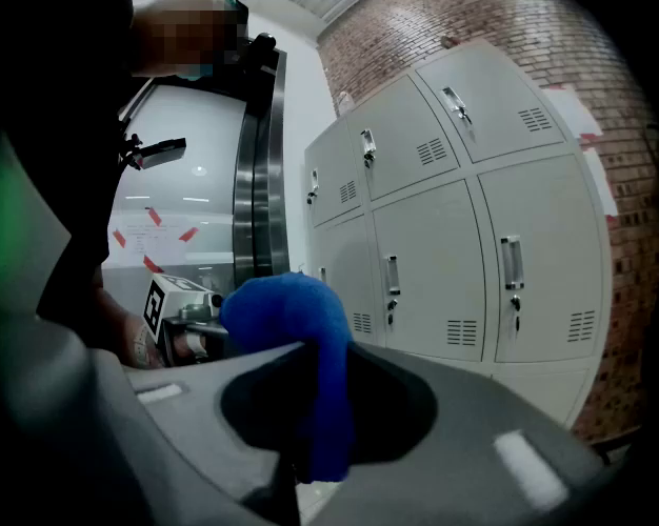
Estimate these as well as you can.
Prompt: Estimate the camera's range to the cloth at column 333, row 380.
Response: 8.8 cm.

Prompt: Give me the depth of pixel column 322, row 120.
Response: 80.9 cm.

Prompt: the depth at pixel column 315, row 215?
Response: 64.9 cm.

